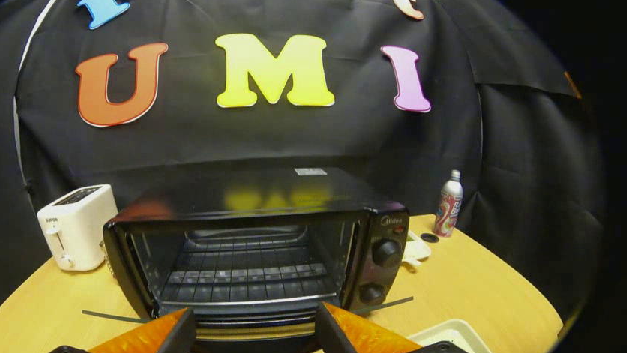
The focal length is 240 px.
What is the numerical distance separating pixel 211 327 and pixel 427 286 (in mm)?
336

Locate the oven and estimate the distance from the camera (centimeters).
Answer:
[261, 252], 35.5 centimeters

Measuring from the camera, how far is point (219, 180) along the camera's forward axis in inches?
12.43

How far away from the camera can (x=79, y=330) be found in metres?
0.14

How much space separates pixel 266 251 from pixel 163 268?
0.548ft

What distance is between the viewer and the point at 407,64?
0.69 metres

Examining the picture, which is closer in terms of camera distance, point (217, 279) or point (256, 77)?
point (217, 279)

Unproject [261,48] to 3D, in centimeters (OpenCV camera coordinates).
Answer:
(-11.5, -40.9, 56.6)

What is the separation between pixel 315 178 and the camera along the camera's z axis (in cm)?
32.7

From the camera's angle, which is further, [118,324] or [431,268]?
[431,268]

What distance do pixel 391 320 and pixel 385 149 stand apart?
1.797 feet

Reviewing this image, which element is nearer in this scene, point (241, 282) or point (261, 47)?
point (241, 282)

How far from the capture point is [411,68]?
694mm

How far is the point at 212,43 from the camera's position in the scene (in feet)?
1.72

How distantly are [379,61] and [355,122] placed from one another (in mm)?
269

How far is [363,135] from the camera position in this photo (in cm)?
67.5

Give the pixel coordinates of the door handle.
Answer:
(249,342)

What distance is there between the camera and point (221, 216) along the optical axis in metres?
0.18

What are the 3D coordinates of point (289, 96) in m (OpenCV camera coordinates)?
(-0.054, -0.242, 0.603)
